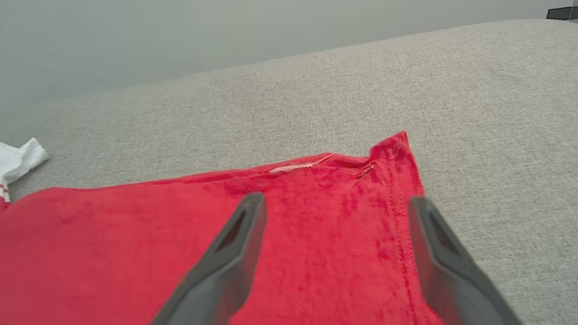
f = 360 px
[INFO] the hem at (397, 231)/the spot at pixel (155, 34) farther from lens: the spot at pixel (155, 34)
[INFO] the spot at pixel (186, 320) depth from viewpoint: 68 mm
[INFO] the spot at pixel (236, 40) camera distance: 582 mm
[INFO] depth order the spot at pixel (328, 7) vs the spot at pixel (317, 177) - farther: the spot at pixel (328, 7)
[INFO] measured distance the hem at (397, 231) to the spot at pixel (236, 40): 485 mm
